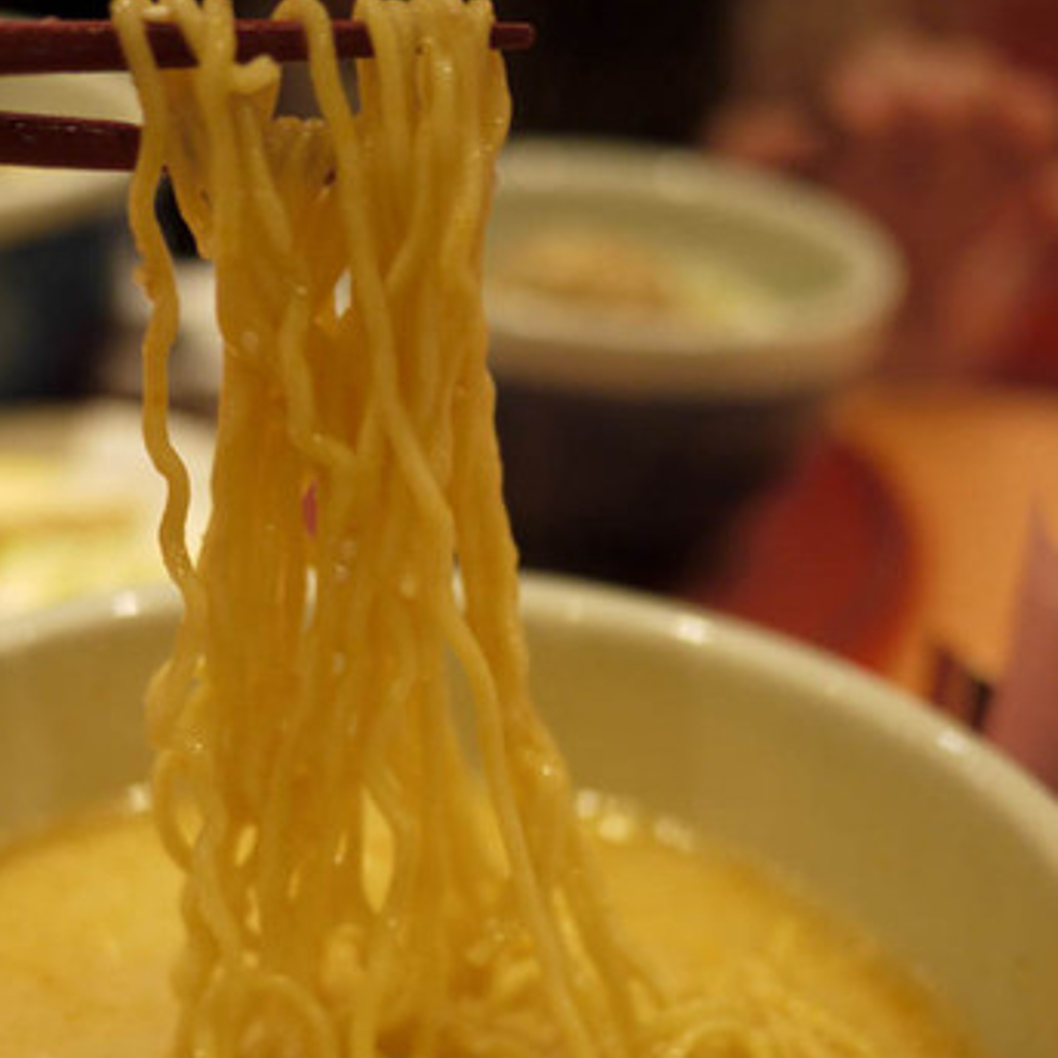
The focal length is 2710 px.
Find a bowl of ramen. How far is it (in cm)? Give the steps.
Pixel: (665, 342)
Edge pixels: (561, 567), (745, 170)
Size in pixels = √((745 − 561)² + (567 − 170)²) = 438 px
True size ≈ 14.4 cm
Distance = focal length × true size ÷ size in pixels = 2710 × 14.4 ÷ 438 = 89.1 cm
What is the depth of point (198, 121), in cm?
57.8
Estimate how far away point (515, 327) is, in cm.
85.5
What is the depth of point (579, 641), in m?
0.707
